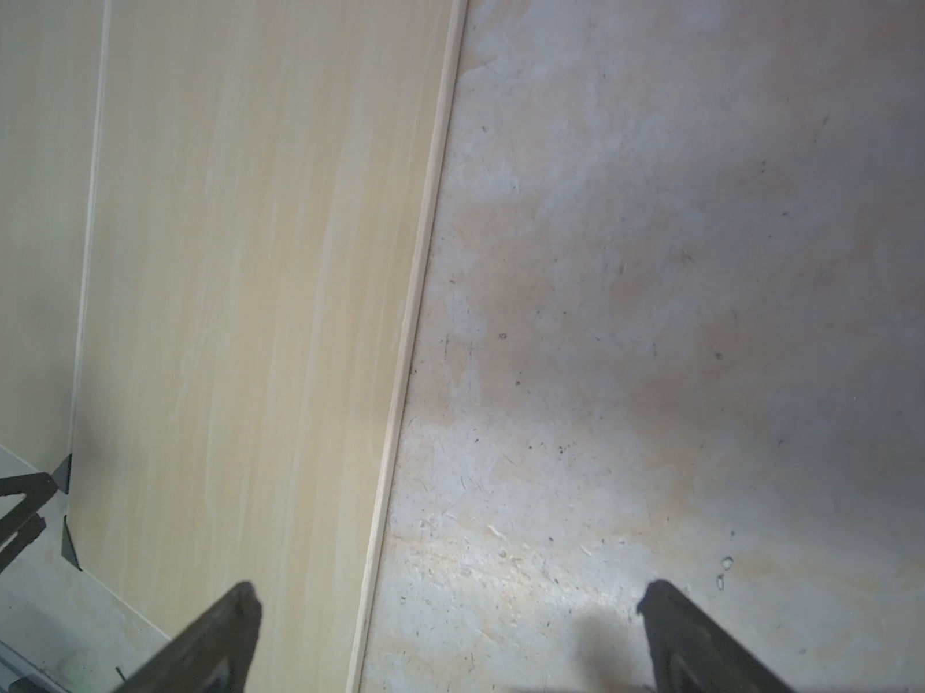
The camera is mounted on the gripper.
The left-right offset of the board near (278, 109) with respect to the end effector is 101 mm to the left.
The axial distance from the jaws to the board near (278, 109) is 192 mm.
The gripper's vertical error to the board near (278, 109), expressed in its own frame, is 112 mm up.
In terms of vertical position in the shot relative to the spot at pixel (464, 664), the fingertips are further up.
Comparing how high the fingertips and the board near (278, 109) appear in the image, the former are lower.
